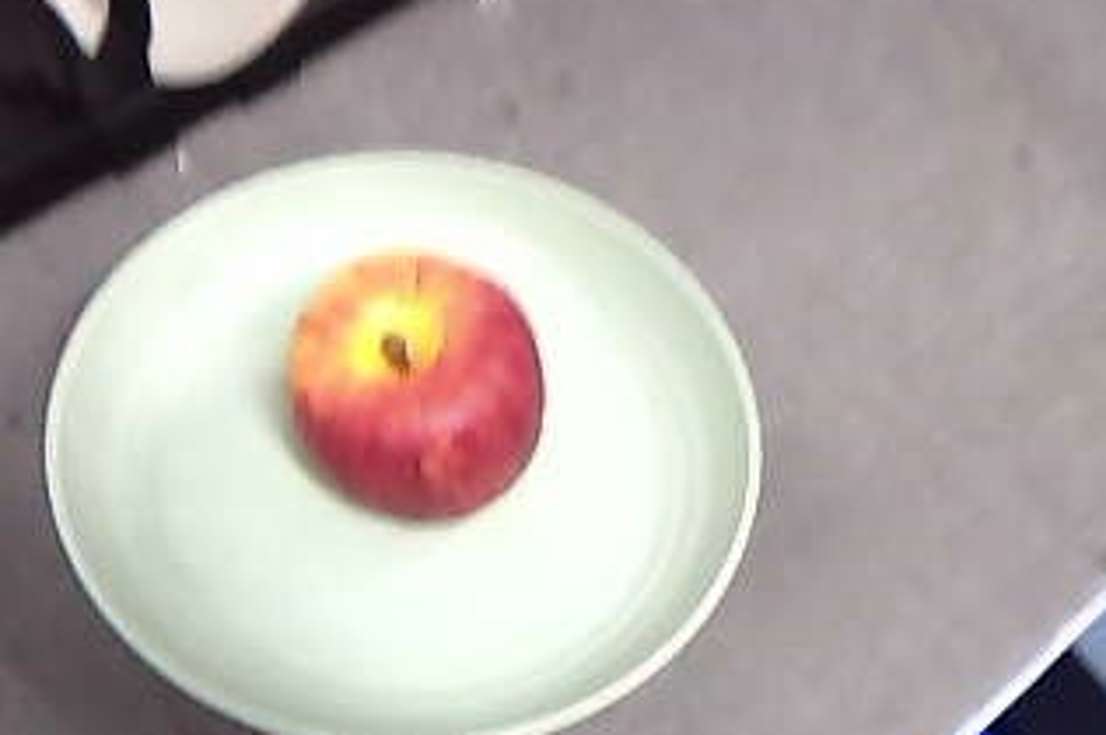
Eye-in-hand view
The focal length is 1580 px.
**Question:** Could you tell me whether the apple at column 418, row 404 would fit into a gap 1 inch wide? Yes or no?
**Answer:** No

